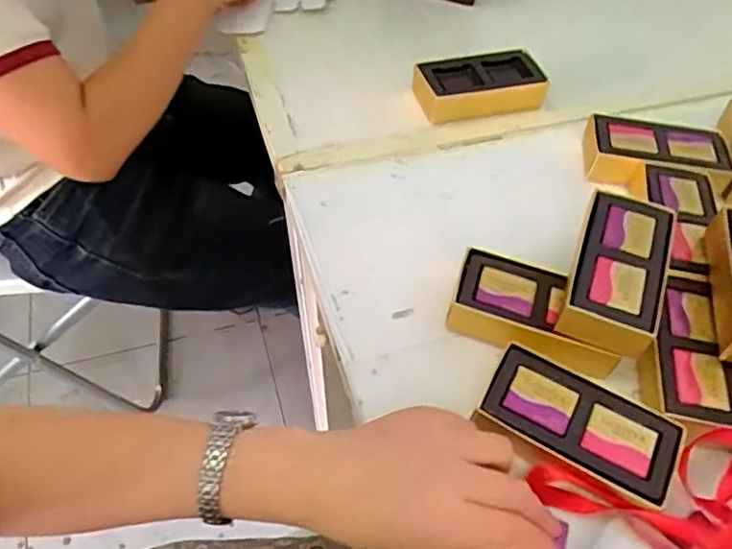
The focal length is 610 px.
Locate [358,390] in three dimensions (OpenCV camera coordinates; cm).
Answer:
(-0.5, 7.6, 40.3)

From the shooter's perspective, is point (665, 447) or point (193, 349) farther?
point (193, 349)

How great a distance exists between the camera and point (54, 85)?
1.728 ft

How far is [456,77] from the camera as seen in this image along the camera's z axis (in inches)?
22.88

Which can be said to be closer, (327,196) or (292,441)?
(292,441)

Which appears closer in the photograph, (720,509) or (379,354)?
(720,509)

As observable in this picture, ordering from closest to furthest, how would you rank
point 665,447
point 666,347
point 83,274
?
point 665,447 → point 666,347 → point 83,274

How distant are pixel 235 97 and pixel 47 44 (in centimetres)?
42.4

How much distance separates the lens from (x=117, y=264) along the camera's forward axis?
2.497 feet

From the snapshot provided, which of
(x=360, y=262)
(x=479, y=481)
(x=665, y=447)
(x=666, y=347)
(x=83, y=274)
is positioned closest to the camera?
(x=479, y=481)

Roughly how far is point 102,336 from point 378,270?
1.01 m

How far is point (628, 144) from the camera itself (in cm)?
52.4

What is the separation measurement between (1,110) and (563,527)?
21.44 inches

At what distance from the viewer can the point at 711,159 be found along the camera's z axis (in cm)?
51.8

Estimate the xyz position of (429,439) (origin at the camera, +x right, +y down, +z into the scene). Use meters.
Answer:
(0.034, 0.089, 0.332)

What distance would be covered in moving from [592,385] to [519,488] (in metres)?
0.09

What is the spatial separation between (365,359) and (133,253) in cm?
45.2

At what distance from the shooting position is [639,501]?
0.34 metres

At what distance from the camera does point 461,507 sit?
0.31 metres

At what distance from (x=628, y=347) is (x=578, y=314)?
3.8cm

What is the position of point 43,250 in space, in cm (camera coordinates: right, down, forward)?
(-39.3, -2.9, 74.5)

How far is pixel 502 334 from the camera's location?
41.1cm

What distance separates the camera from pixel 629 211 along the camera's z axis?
0.43 metres
